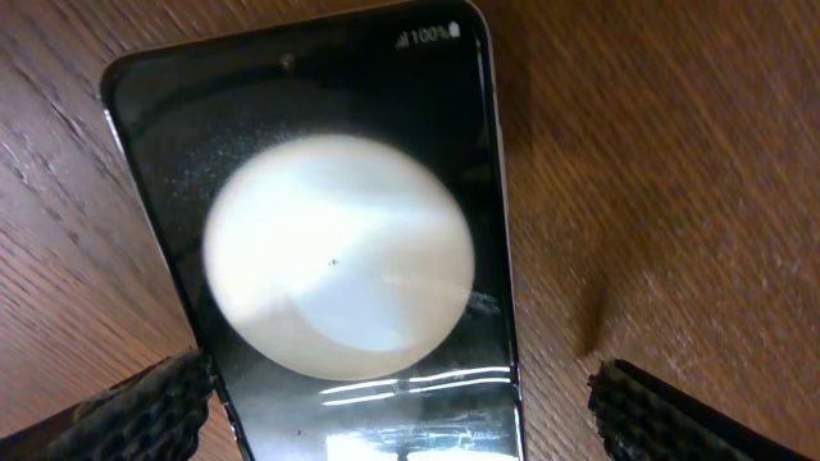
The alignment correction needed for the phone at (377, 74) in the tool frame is 0.2 inches to the left and 2.5 inches up.
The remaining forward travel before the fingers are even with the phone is 0.5 inches.
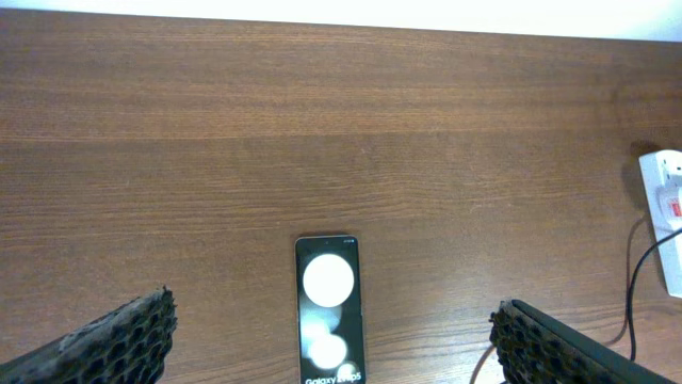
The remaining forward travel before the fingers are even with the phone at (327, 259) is 9.5 inches.
